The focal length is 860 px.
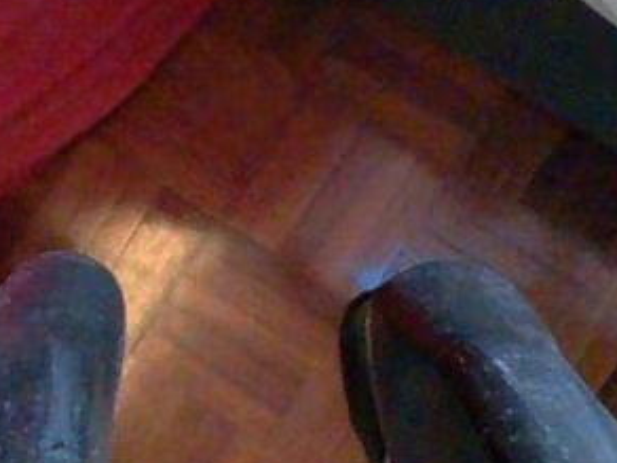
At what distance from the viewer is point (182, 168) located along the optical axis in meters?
0.662

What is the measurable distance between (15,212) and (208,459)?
0.249m

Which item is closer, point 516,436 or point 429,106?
point 516,436

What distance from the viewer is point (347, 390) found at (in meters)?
0.654

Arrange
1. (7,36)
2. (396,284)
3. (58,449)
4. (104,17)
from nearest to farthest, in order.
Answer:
(58,449) → (396,284) → (7,36) → (104,17)

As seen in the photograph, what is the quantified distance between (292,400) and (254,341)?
5.4 centimetres

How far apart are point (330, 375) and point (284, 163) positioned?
0.166m

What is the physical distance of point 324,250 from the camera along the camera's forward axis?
66.2 centimetres

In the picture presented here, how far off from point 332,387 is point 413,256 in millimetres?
117

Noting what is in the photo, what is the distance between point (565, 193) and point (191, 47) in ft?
0.989

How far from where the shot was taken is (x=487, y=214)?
662mm

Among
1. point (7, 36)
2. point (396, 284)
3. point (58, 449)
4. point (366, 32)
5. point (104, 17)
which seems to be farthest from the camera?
point (366, 32)

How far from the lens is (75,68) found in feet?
1.793

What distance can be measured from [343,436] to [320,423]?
0.020m

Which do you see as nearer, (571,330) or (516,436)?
(516,436)

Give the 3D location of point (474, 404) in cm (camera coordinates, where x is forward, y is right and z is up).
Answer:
(7.3, 1.4, -1.4)

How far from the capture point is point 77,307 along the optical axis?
8.2 cm

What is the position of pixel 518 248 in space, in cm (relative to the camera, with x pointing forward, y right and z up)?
(66.2, 15.3, -1.2)

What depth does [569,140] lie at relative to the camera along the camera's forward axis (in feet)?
2.172

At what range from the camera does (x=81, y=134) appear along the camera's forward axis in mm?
659

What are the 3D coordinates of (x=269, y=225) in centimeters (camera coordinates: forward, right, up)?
(66.2, -3.2, 0.6)

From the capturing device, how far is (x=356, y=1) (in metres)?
0.659

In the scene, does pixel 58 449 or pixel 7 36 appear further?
pixel 7 36
